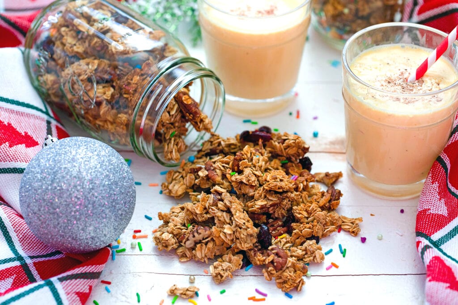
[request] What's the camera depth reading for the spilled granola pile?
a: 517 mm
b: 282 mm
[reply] a
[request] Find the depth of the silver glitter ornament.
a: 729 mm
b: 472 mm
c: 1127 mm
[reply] b
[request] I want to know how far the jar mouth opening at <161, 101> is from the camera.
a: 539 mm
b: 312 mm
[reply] a
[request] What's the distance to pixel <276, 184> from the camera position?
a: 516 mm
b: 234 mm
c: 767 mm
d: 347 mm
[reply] a
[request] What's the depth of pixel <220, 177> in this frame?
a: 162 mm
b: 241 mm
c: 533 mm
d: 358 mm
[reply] c
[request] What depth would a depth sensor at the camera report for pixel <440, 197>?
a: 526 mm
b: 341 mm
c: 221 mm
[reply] a
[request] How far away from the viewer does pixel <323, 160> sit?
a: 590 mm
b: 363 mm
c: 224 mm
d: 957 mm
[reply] a
